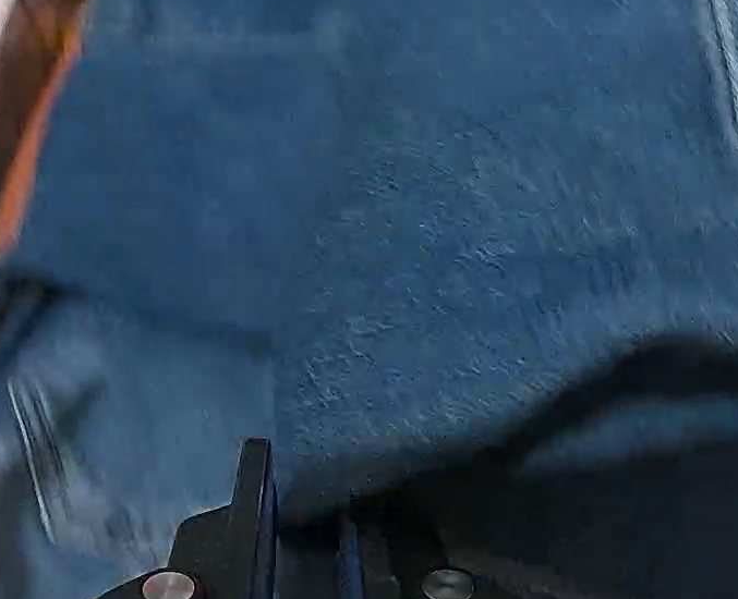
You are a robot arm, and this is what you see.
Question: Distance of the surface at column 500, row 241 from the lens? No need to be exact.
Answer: 0.10 m.

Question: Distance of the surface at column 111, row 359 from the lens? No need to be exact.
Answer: 0.20 m.

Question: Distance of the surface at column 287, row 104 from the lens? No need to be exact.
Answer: 0.20 m.

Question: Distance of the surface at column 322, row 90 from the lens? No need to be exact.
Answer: 0.20 m.

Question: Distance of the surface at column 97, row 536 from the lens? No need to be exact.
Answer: 0.15 m.

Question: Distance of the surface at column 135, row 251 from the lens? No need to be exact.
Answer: 0.21 m.

